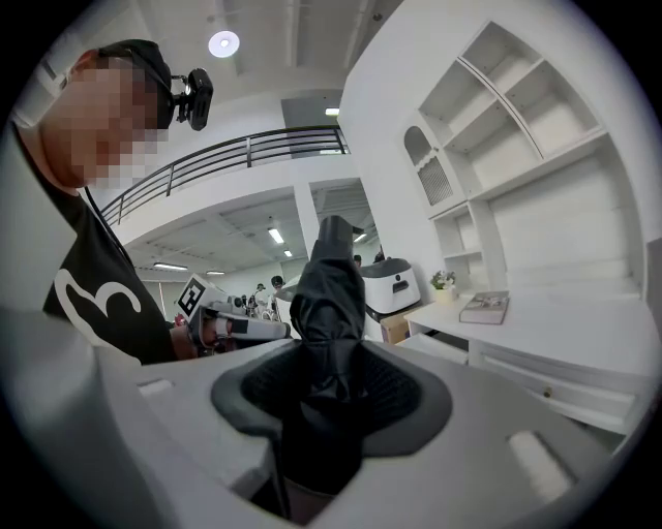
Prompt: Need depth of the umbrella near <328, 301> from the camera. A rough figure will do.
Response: Approx. 10cm.

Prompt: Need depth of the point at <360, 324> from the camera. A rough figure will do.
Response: Approx. 11cm.

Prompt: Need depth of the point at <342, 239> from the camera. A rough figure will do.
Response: Approx. 14cm.

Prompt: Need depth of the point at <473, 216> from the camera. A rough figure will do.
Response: Approx. 61cm.

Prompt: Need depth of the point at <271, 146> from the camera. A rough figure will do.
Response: Approx. 228cm.

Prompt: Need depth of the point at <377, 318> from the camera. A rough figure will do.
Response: Approx. 121cm.

